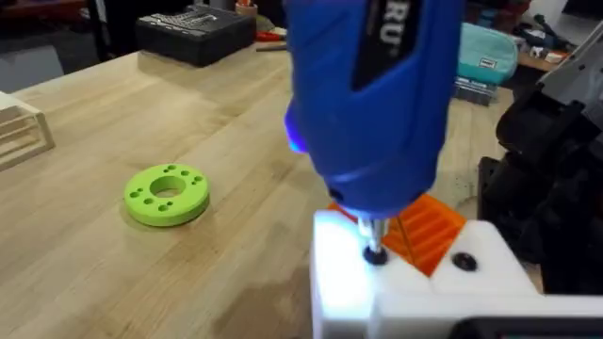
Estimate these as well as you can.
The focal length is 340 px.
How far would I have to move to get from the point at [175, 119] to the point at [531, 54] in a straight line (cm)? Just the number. 137
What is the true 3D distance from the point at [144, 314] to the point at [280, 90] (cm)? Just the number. 48
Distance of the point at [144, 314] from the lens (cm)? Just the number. 29
